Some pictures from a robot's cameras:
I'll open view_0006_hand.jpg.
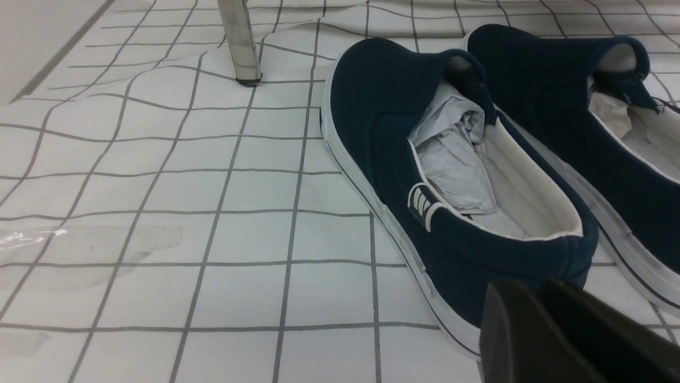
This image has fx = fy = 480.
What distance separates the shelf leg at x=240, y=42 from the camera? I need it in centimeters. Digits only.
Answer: 37.7
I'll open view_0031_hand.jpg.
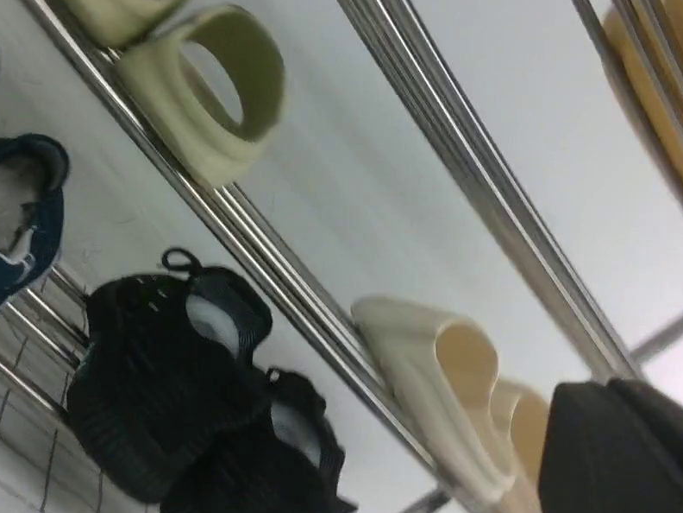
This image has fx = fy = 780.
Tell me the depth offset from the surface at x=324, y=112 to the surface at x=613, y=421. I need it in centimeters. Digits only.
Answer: -64.7
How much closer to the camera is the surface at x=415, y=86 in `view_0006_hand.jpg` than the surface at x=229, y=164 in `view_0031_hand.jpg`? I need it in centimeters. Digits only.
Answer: 11.2
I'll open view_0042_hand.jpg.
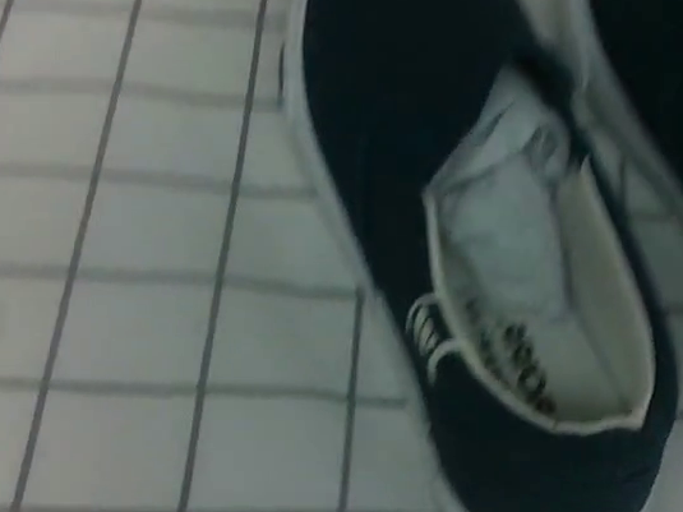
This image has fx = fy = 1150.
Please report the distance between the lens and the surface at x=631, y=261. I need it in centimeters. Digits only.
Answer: 33.4
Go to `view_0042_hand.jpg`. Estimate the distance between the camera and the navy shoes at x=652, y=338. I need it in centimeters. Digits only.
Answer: 31.4
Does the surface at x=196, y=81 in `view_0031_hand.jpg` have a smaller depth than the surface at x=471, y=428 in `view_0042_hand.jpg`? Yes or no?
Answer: No.
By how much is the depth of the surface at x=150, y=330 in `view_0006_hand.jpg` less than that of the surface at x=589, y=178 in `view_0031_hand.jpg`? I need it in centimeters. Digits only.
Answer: 61.0
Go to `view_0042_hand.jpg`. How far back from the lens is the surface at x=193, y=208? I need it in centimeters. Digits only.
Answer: 41.3
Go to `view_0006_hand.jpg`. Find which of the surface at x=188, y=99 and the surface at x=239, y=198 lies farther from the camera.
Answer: surface at x=188, y=99
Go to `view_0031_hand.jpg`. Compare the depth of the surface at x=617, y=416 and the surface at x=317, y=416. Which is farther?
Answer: surface at x=317, y=416
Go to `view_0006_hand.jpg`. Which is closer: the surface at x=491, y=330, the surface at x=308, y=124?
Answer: surface at x=491, y=330
